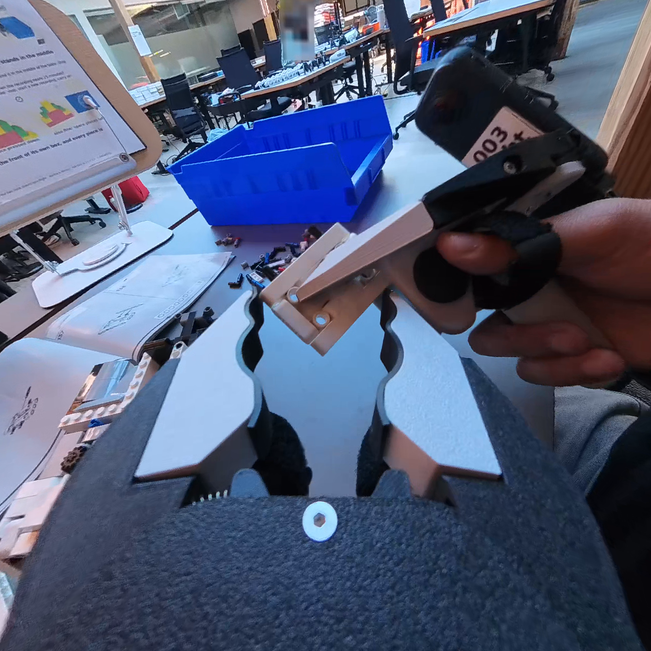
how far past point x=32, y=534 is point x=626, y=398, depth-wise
20.2 centimeters.

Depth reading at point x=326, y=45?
327.0 centimeters.

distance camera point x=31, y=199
34.8 centimeters.

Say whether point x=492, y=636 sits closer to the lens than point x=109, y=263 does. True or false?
True.

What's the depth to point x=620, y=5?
413.2 centimeters.

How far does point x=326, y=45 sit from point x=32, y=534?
459.4 centimeters.

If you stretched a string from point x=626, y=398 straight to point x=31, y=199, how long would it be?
75.0 centimeters.

